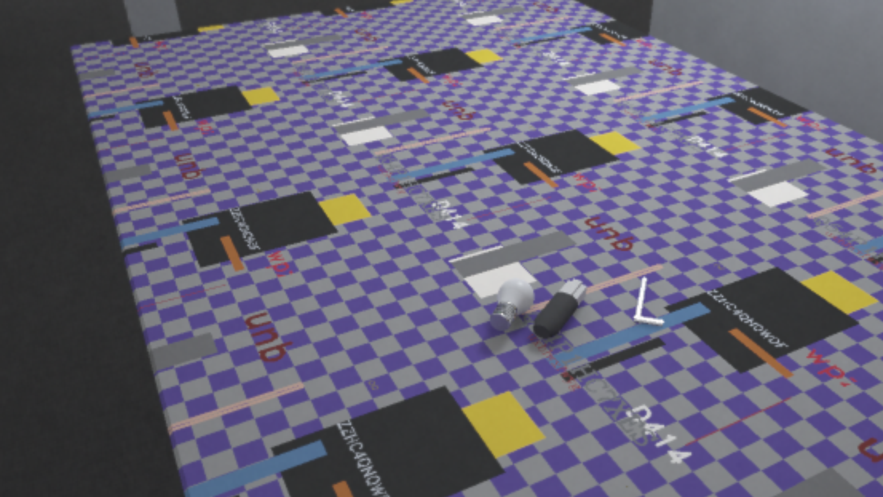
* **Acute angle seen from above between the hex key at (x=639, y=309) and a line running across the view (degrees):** 72
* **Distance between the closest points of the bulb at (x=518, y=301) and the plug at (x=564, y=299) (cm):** 0.7
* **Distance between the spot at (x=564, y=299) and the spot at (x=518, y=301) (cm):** 2.6
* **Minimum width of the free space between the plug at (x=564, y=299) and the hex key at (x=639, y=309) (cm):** 2.9
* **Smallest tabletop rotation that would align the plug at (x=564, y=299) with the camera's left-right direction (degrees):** 57
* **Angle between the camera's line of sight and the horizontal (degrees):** 33
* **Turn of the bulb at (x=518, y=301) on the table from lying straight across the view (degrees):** 65
